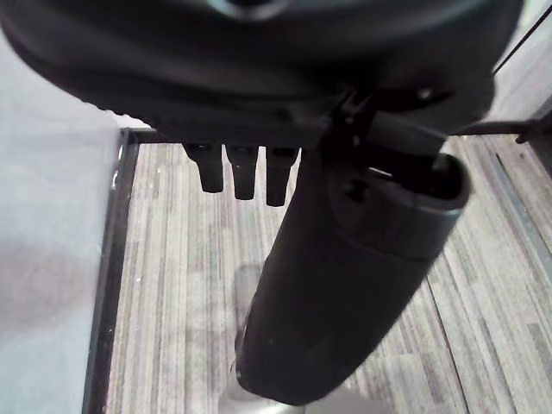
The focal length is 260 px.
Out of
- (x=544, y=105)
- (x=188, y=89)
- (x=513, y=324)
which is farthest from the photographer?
(x=544, y=105)

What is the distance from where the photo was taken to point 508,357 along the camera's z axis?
577 mm

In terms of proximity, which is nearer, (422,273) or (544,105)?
(422,273)

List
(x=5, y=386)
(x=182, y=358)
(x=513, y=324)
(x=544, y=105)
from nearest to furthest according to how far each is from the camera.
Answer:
(x=5, y=386) < (x=182, y=358) < (x=513, y=324) < (x=544, y=105)

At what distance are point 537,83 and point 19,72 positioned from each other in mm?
1131

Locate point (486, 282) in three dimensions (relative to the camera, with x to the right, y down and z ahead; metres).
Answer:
(0.524, 0.165, 0.651)

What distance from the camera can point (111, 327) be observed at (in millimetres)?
522

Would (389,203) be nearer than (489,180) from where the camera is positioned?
Yes

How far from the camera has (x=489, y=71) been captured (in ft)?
0.151

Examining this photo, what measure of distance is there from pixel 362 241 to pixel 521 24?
0.806 m

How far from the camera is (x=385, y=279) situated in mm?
67

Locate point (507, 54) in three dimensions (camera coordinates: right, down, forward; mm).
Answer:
(546, -381, 606)

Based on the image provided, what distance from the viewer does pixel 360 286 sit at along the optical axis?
2.71 inches

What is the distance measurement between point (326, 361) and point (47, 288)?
0.444 metres

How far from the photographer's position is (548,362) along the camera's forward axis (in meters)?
0.576

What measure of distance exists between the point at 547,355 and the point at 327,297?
848 millimetres

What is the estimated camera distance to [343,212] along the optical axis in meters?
0.063

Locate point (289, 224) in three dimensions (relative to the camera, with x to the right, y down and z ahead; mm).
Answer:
(4, 3, 79)

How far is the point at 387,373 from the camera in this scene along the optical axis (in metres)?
0.545

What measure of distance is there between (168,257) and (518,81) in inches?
40.15

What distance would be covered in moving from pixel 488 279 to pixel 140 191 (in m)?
0.921

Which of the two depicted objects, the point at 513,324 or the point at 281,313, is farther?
the point at 513,324

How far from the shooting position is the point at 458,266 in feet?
2.186
